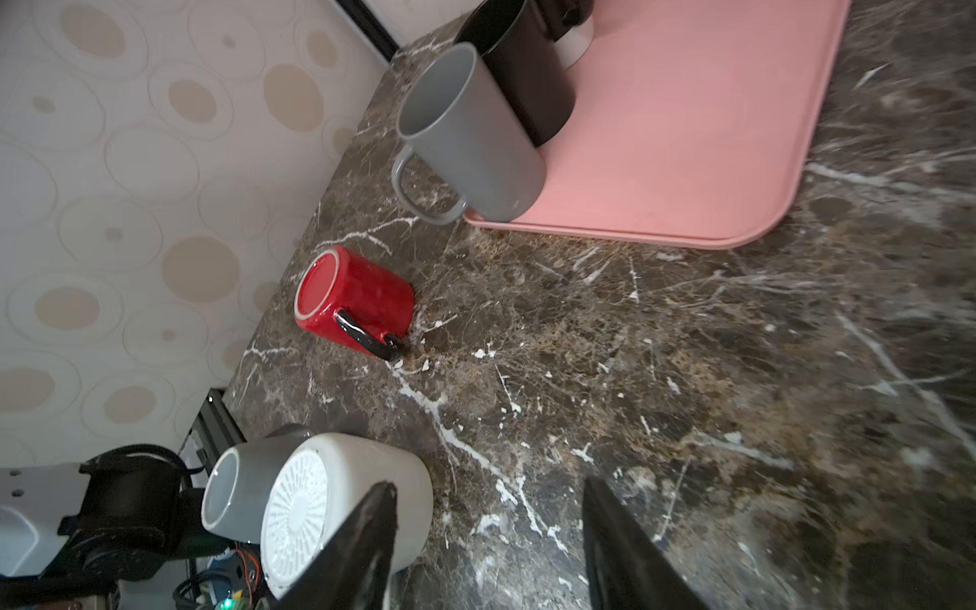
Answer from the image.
What should the robot do to move the dark grey mug at pixel x=459, y=125 to where the red mug at pixel x=354, y=299 is? Give the distances along the camera's left/right, up/down and forward/back. Give it in millimeters.
=> 102 left; 114 down; 71 forward
Tell me, which is farther from the gripper's fingertips: the handle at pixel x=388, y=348 or the black mug at pixel x=513, y=26?
=> black mug
